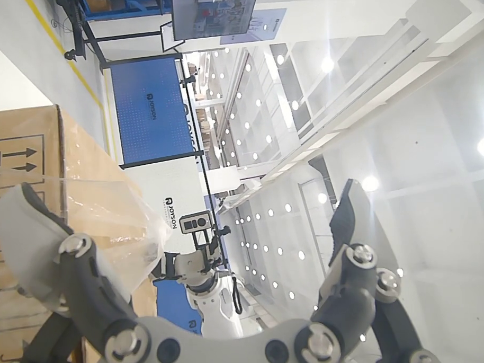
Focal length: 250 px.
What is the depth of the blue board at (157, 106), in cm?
342.8
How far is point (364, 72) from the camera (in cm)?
446.0
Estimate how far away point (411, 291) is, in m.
4.269
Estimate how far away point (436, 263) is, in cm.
400.5
